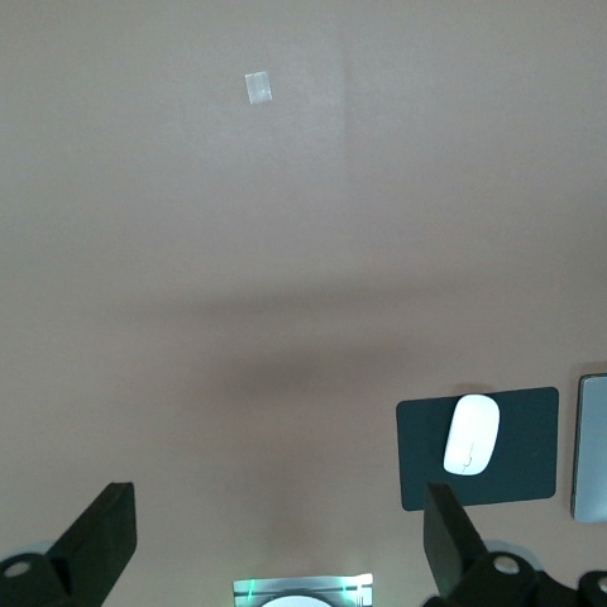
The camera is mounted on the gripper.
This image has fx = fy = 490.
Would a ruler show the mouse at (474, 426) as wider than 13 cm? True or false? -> false
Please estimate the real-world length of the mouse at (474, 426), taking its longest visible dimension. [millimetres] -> 110 mm
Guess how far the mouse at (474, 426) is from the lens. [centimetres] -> 61.5 cm
